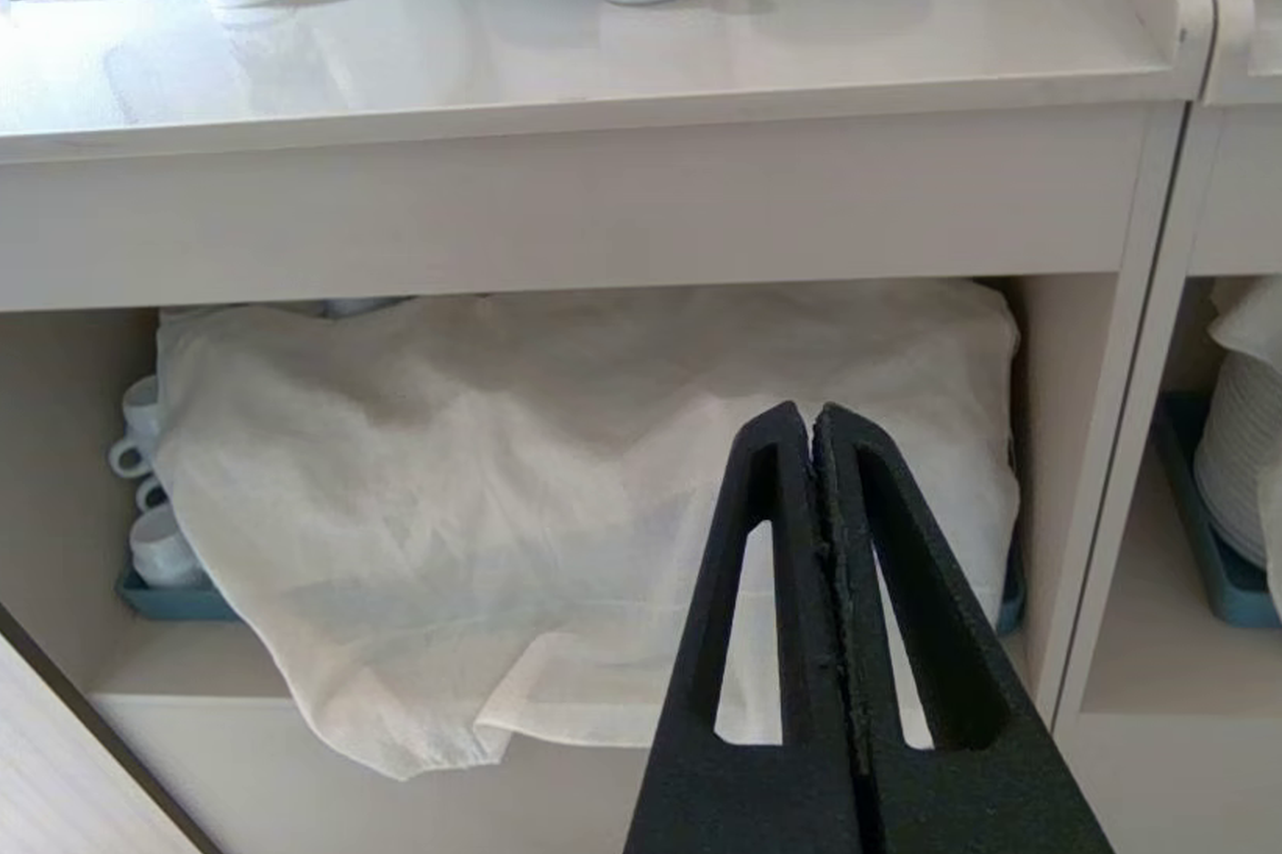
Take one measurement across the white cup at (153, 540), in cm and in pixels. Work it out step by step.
Real span ≈ 7.3 cm
Edges: (141, 515), (178, 587)
Apparent span = √((178 - 141)² + (587 - 515)²) = 81 px
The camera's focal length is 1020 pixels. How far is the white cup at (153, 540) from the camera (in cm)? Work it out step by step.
Depth = focal length × real span / apparent span = 1020 × 7.3 / 81 = 91.9 cm
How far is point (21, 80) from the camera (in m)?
0.567
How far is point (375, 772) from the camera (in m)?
0.921
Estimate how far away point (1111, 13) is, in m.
0.488
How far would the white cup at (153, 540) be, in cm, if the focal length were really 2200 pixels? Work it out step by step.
Depth = focal length × real span / apparent span = 2200 × 7.3 / 81 = 198.3 cm
